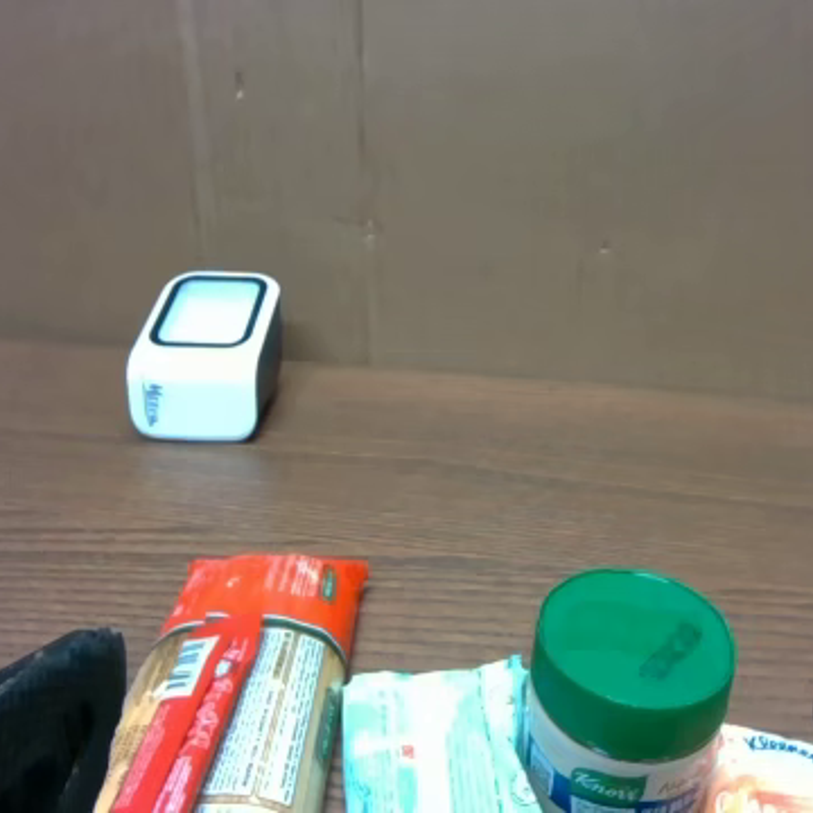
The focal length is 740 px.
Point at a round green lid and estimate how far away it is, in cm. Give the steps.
Position in the image: (635, 653)
Endpoints: (533, 651), (730, 679)
Span in pixels = √((730 − 533)² + (679 − 651)²) = 199 px
True span ≈ 6.1 cm
Depth = focal length × true span / span in pixels = 740 × 6.1 / 199 = 22.7 cm
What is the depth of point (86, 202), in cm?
63.0
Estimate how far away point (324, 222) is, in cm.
60.3
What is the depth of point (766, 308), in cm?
57.5
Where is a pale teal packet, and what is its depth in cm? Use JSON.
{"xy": [427, 723], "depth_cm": 27.7}
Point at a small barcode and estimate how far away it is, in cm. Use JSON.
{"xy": [197, 647], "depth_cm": 28.8}
